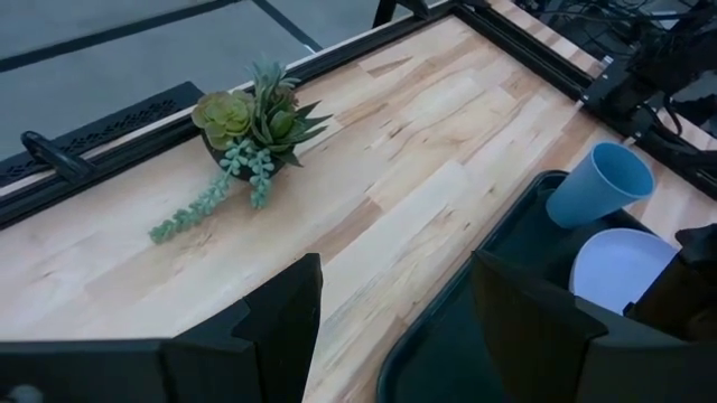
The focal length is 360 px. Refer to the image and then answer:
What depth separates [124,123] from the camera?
29.60 inches

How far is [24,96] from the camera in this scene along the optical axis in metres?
1.384

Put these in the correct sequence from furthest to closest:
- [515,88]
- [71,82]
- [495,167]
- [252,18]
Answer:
[252,18], [71,82], [515,88], [495,167]

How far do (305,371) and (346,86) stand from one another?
0.516 meters

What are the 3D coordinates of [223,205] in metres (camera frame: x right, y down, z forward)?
(-0.155, 0.000, 0.405)

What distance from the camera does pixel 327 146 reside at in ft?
1.586

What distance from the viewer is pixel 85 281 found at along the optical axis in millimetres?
334

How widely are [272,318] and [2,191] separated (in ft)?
1.418

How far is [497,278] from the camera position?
0.287 ft

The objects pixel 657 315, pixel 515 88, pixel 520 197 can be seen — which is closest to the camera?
pixel 657 315

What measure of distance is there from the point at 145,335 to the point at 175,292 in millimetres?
43

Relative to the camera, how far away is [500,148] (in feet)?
1.839

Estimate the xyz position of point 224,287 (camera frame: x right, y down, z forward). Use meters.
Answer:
(-0.137, 0.081, 0.360)

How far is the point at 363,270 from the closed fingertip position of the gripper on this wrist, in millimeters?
299

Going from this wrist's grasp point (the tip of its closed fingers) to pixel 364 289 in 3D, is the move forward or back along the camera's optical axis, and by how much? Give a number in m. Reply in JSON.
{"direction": "forward", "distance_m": 0.282}

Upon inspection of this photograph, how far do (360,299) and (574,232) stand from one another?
0.326 m

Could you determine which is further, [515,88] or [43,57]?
[43,57]

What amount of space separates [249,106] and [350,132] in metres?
0.159

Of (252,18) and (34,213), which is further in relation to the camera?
(252,18)

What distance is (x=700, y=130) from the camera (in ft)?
2.350

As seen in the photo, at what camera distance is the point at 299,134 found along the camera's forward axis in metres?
0.364

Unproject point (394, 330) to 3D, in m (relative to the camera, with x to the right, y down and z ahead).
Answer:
(0.034, 0.130, 0.376)

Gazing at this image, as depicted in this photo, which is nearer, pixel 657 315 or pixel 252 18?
pixel 657 315

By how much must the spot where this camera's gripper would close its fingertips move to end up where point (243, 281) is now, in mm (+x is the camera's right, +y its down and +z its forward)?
(-130, 58, 258)

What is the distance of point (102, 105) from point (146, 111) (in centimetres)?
89.9

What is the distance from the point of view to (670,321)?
9.43 inches

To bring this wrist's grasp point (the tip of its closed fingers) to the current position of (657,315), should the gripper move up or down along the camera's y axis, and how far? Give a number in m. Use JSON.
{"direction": "down", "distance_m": 0.057}
